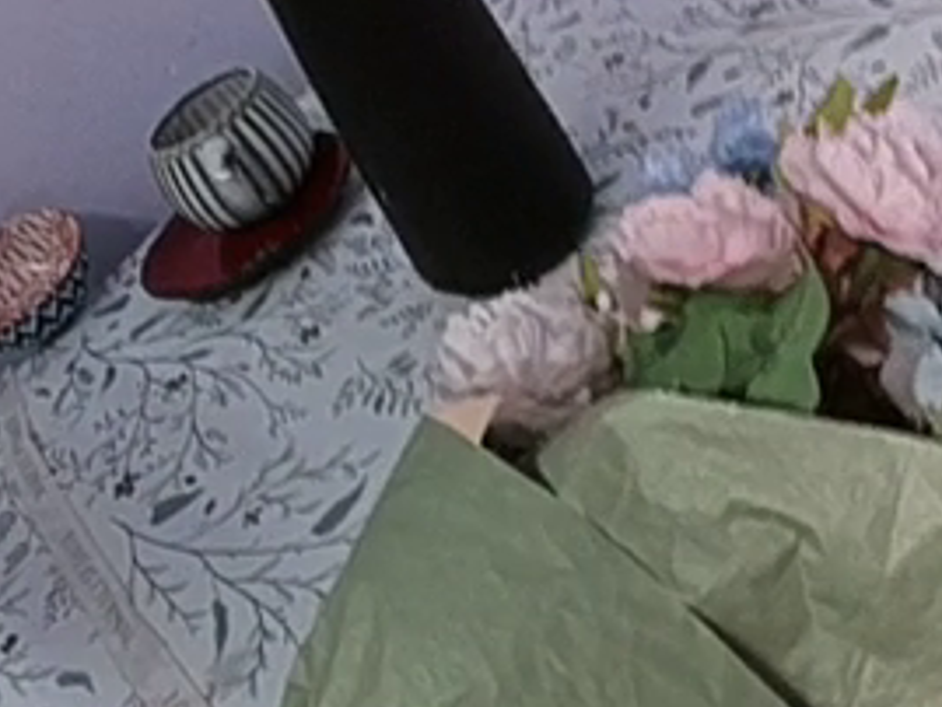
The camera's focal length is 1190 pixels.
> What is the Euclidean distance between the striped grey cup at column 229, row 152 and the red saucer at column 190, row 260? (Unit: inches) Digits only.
3.5
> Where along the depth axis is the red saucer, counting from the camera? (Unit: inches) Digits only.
28.7
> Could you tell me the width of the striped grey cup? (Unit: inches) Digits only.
3.9
